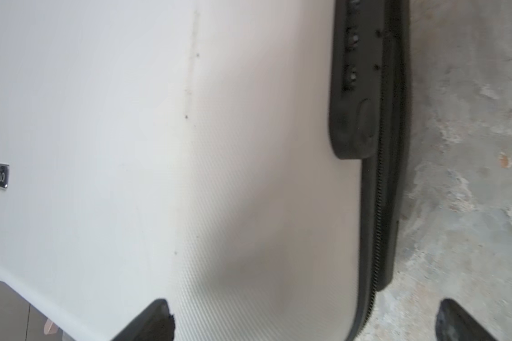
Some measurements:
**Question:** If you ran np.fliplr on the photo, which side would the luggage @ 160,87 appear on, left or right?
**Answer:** Right

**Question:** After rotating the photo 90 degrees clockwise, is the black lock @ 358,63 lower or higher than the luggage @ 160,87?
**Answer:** Lower

